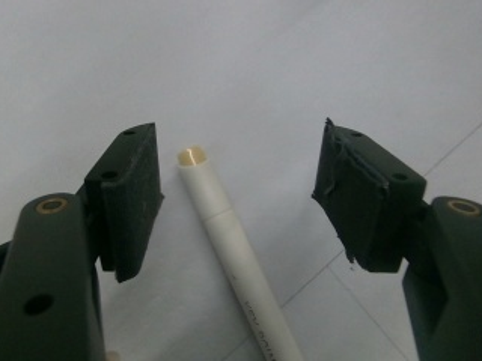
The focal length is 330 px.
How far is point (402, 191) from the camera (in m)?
0.077
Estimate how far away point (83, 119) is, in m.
0.136
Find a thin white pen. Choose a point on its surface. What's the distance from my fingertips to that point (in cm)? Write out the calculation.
Where the fingertips would meet: at (231, 166), depth ≈ 10.8 cm
Thin white pen: at (237, 248), depth ≈ 12.6 cm
Ahead = object depth - fingertip depth = 12.6 - 10.8 = 1.8 cm
Right of the fingertips ≈ 0.3 cm
Down from the fingertips ≈ 3.1 cm
Total distance = √(ahead² + right² + down²) = √(1.8² + 0.3² + 3.1²) = 3.6 cm
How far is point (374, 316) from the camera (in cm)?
12.9
